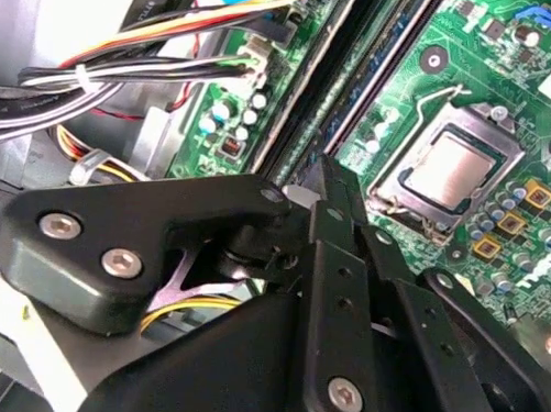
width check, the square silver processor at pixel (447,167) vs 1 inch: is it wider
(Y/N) Y.
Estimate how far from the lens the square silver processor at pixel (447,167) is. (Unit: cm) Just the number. 20.6
